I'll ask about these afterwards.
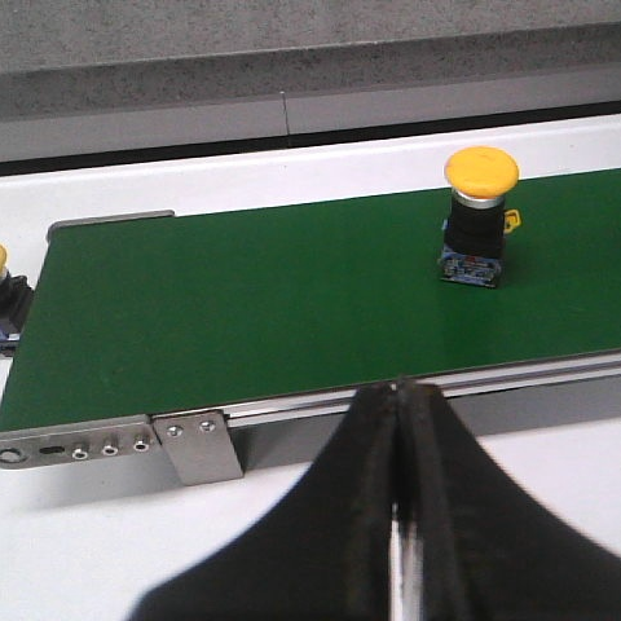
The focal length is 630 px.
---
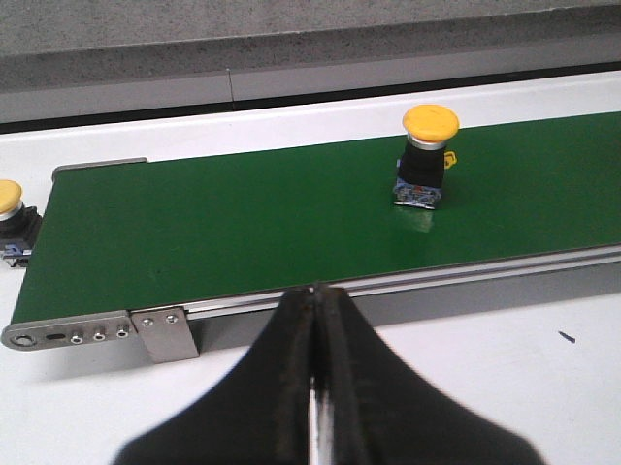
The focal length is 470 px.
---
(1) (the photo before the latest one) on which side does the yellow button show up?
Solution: right
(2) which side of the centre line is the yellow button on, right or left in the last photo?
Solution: right
